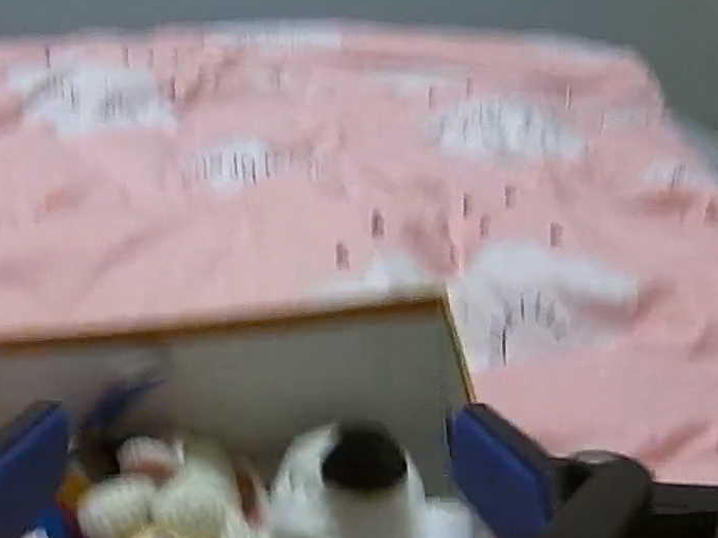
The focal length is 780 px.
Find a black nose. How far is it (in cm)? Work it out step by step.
Pixel: (365, 460)
Edges: (325, 457), (405, 457)
Apparent size = 405 - 325 = 80 px
Real size ≈ 3.3 cm
Depth = focal length * real size / apparent size = 780 * 3.3 / 80 = 32.2 cm
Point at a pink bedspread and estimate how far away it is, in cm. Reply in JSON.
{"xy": [634, 306], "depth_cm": 47.6}
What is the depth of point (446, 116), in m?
0.992
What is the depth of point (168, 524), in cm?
32.0
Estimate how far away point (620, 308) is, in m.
0.481
